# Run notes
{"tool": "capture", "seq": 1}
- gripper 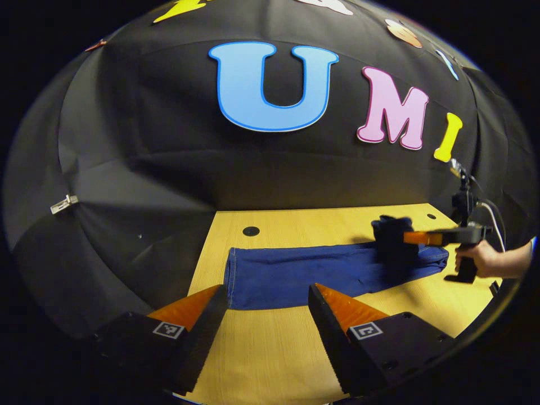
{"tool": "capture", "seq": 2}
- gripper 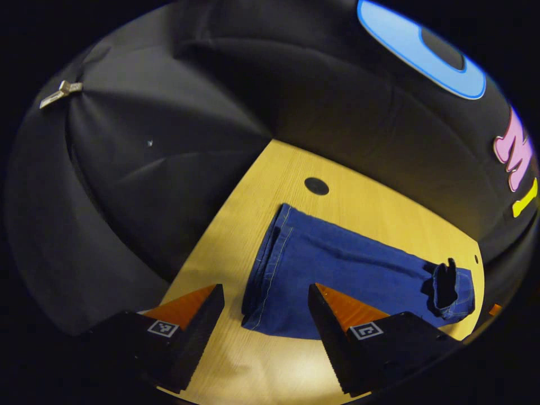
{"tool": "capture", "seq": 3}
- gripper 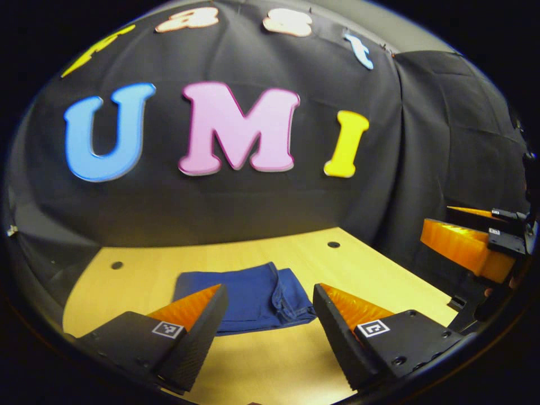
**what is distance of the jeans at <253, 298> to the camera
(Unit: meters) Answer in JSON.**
{"result_m": 0.421}

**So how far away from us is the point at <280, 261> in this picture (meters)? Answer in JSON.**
{"result_m": 0.611}

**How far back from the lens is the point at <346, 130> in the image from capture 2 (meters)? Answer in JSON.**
{"result_m": 0.337}

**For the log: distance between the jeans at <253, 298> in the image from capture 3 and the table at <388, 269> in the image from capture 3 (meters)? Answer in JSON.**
{"result_m": 0.488}

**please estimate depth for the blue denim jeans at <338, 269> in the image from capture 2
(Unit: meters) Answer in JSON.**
{"result_m": 0.230}

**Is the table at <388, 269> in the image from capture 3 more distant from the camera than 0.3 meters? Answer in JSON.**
{"result": true}

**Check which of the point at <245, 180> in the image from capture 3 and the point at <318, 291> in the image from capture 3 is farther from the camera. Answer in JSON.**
{"result": "point at <245, 180> in the image from capture 3"}

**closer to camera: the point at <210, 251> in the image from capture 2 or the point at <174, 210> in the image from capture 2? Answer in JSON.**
{"result": "point at <210, 251> in the image from capture 2"}

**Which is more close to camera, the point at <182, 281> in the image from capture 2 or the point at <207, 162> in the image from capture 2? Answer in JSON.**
{"result": "point at <182, 281> in the image from capture 2"}

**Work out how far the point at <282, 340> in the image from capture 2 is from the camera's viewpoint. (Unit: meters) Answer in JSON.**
{"result_m": 0.150}

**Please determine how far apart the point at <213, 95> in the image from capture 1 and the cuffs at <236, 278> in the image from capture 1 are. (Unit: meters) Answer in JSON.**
{"result_m": 0.519}

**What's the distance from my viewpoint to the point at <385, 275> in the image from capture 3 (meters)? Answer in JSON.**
{"result_m": 0.487}

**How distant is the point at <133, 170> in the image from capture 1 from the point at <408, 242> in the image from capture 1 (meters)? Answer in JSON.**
{"result_m": 0.809}

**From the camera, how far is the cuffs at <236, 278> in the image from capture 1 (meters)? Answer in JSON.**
{"result_m": 0.385}

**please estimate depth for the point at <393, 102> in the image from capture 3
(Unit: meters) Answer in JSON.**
{"result_m": 0.600}

